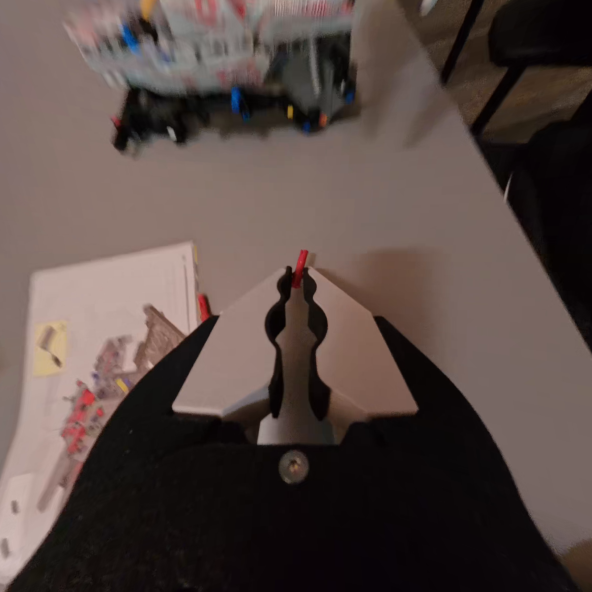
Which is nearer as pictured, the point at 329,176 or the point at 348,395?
the point at 348,395

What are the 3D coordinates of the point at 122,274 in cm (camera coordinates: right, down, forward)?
(-12.9, -1.6, 18.4)

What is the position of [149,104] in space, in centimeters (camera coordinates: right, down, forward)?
(-11.9, -15.6, 20.1)

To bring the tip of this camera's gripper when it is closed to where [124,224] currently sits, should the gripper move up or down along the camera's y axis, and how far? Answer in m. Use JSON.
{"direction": "up", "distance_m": 0.041}

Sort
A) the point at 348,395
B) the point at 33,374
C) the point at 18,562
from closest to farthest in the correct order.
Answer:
the point at 348,395 < the point at 18,562 < the point at 33,374

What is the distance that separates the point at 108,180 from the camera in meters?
0.20

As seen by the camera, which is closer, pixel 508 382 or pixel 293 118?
pixel 508 382

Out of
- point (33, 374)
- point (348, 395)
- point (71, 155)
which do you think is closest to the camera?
point (348, 395)

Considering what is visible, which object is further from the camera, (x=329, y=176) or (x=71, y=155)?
(x=71, y=155)

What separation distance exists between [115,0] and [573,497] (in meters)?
0.53

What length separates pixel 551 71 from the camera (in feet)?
3.36

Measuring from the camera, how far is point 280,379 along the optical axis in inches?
3.03

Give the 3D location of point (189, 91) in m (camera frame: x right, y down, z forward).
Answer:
(-0.068, -0.132, 0.160)

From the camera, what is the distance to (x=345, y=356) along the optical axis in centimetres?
8.0

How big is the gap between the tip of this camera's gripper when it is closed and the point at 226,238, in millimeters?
65

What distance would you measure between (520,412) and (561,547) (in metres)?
0.06

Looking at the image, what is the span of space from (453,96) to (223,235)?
137.3 centimetres

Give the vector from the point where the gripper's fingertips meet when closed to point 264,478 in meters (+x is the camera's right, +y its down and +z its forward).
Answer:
(-0.006, 0.050, -0.105)

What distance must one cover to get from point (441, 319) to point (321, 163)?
0.14 metres

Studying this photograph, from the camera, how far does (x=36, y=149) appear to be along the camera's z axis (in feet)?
0.71

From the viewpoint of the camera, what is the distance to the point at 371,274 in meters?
0.17

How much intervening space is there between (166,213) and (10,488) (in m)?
0.20

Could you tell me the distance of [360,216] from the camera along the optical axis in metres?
0.18

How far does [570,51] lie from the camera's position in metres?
0.23

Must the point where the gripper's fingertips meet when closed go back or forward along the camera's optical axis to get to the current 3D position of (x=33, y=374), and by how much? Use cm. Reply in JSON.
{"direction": "forward", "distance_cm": 2.2}

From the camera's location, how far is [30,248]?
0.20 meters

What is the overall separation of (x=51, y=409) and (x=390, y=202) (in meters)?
0.27
